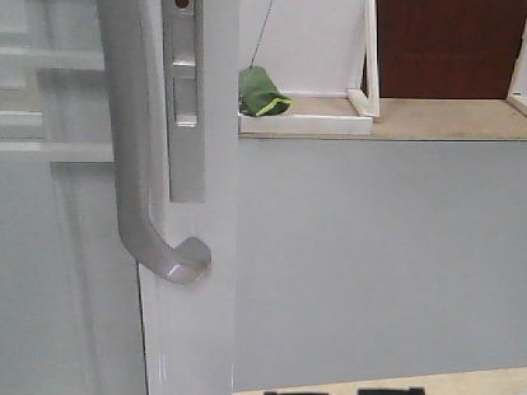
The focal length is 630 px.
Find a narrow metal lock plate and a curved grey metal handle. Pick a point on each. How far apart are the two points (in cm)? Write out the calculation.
Narrow metal lock plate: pixel (191, 152), depth ≈ 45.9 cm
Curved grey metal handle: pixel (180, 264), depth ≈ 46.4 cm
Offset in the image plane ≈ 8.2 cm
Depth offset = 46.4 − 45.9 = 0.5 cm
Total distance = √(offset in the image plane² + depth offset²) = √(8.2² + 0.5²) = 8.2 cm
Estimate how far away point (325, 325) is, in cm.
167.7
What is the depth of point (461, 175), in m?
2.610
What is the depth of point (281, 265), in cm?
190.3
